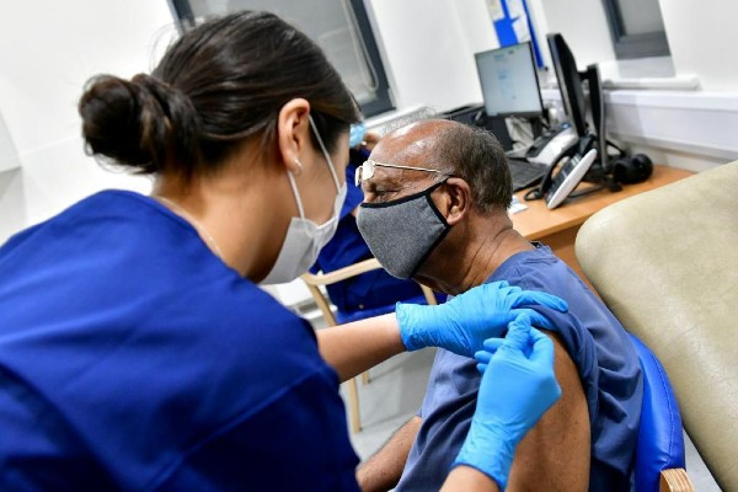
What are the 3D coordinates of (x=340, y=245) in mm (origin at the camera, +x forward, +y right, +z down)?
(2463, -113, -2)

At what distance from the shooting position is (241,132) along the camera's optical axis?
768mm

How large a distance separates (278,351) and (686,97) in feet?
5.84

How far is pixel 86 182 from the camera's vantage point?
3.54 meters

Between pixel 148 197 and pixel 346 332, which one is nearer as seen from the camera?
pixel 148 197

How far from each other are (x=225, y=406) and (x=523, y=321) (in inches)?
19.8

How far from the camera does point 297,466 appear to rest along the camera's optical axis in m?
0.67

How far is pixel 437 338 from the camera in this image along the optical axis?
3.92ft

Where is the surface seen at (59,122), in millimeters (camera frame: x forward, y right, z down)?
(3451, -1690, -675)

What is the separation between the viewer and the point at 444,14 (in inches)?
146

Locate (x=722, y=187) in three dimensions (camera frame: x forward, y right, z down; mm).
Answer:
(1404, 786, -130)

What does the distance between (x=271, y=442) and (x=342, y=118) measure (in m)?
0.46

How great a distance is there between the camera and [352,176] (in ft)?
7.36

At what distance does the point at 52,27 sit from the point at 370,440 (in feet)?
8.78

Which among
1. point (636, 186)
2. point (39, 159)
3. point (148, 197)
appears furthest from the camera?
point (39, 159)

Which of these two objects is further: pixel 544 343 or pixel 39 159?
pixel 39 159

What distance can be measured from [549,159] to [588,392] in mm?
1875

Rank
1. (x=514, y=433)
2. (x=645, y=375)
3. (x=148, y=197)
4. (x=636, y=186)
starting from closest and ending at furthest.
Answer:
1. (x=148, y=197)
2. (x=514, y=433)
3. (x=645, y=375)
4. (x=636, y=186)

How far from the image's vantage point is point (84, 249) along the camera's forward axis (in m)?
0.69

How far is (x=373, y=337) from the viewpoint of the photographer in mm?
1308

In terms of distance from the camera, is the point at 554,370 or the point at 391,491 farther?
the point at 391,491

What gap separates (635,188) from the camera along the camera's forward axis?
221 cm

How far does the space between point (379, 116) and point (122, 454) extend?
3.48 metres
